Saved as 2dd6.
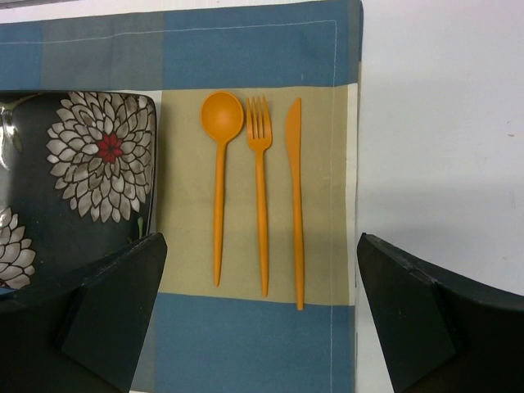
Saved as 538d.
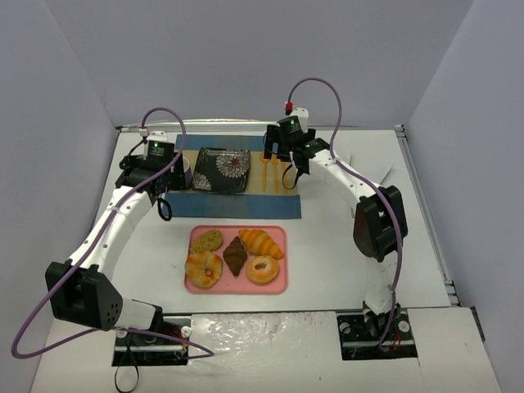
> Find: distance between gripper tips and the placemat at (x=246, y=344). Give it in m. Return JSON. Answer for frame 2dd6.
{"answer_m": 0.181}
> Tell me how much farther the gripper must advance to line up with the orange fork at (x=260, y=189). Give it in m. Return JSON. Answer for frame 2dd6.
{"answer_m": 0.112}
